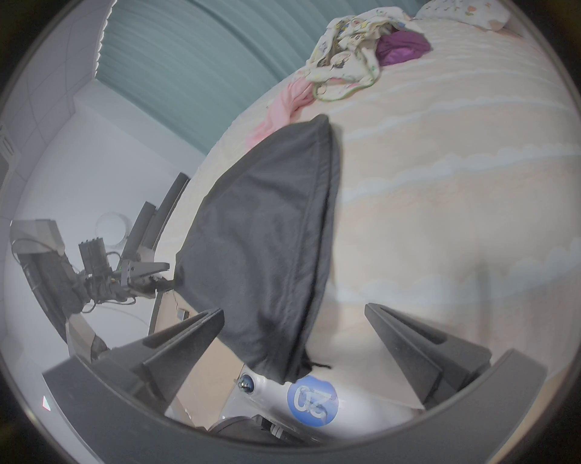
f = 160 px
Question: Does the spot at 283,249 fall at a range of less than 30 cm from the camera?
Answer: Yes

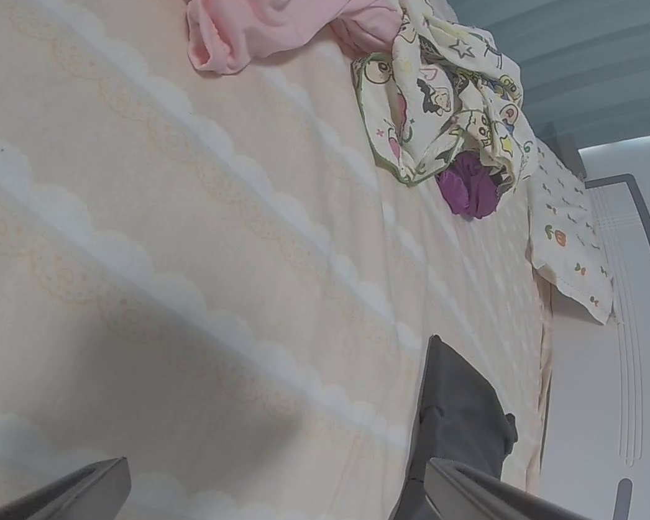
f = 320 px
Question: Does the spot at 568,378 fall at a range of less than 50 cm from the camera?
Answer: No

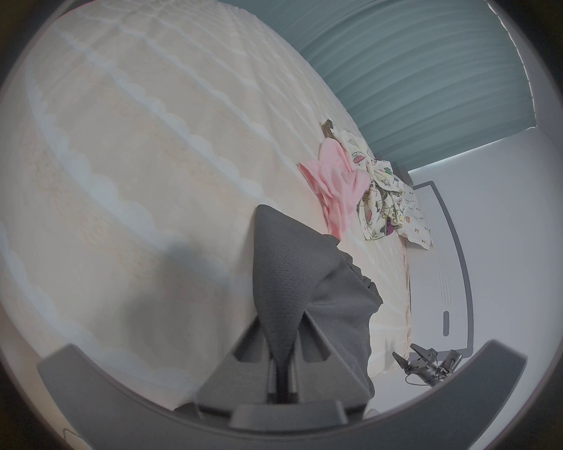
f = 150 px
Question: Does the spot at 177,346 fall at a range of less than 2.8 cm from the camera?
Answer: No

